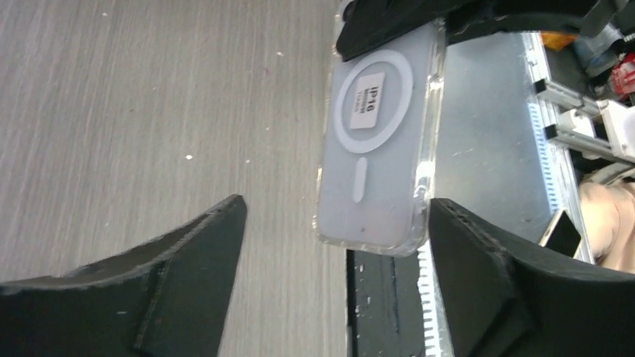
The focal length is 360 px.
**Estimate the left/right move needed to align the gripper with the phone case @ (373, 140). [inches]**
right 0.6 in

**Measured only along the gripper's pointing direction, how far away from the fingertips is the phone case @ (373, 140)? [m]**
0.038 m

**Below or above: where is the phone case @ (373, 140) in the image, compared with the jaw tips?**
above

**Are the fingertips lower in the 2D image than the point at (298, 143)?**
yes

